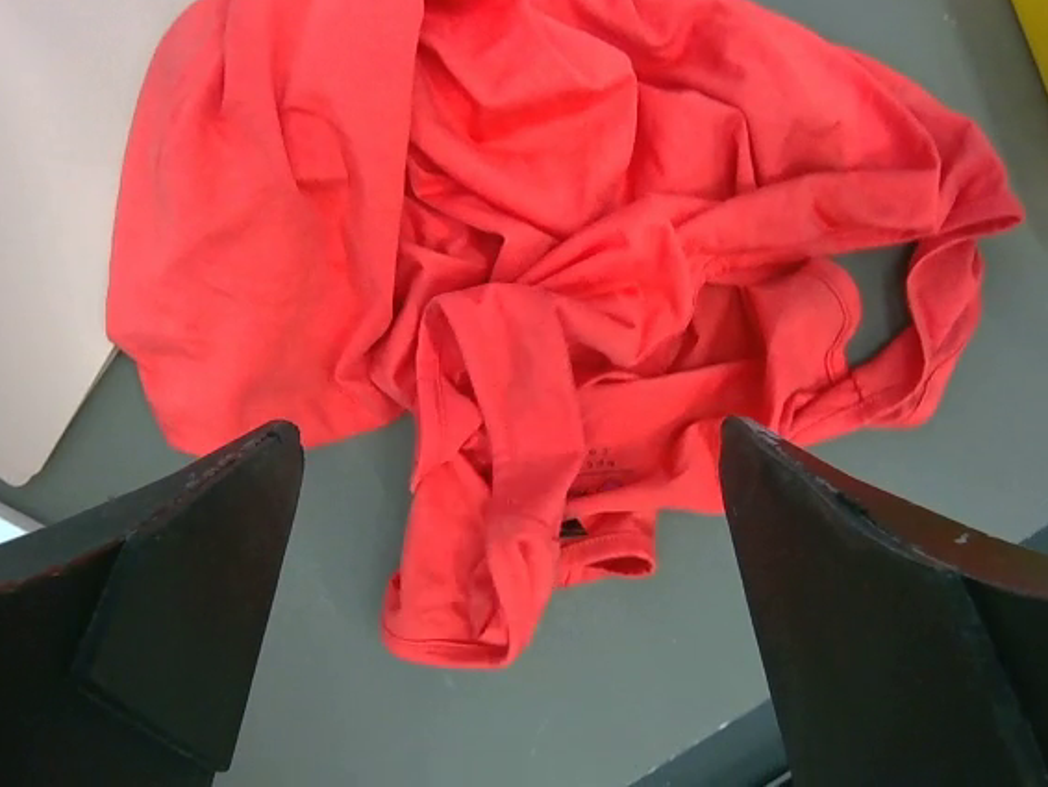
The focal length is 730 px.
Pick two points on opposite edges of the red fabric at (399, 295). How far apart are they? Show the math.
Actual size: about 35.6 cm
Endpoints: (167, 431), (829, 44)
Size in the image = sqrt((829 - 167)^2 + (431 - 44)^2) = 767 px
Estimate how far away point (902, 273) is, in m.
0.35
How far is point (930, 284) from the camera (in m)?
0.34
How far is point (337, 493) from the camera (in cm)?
32.6
